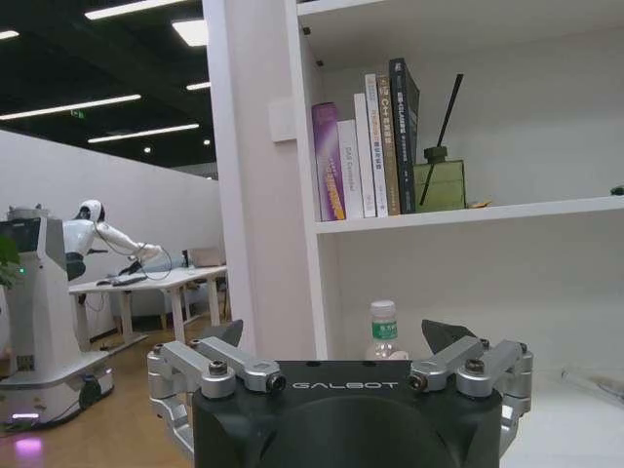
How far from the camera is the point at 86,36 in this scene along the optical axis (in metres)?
4.42

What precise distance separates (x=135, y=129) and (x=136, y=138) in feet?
0.63

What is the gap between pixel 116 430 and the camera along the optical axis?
7.220 feet

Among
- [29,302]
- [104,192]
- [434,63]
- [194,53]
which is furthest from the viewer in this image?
[194,53]

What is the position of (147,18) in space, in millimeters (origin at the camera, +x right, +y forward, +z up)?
(-2071, 4764, 2753)

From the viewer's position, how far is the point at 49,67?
528.6 centimetres

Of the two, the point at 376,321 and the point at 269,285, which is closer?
the point at 376,321

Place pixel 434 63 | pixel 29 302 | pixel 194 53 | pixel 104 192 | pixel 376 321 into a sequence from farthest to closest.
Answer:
pixel 194 53 → pixel 104 192 → pixel 29 302 → pixel 434 63 → pixel 376 321

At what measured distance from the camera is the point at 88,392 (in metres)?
2.50

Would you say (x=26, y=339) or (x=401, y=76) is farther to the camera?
(x=26, y=339)

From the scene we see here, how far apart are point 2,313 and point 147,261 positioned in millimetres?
1187

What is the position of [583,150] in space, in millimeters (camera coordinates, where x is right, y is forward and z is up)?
(536, 752, 172)

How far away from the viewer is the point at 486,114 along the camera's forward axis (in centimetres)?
78.2

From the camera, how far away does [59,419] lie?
2.32 m

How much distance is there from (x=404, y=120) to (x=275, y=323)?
53.1cm

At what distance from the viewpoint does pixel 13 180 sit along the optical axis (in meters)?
3.44

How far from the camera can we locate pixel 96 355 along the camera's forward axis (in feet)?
8.89

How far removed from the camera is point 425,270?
81.9 centimetres

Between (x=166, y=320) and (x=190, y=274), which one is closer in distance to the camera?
(x=190, y=274)

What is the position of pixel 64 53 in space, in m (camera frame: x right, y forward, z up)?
(-3.229, 4.949, 2.402)

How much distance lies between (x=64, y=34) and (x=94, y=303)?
122.42 inches

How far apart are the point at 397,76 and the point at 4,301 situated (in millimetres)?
3582

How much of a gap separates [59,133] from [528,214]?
7.29 meters
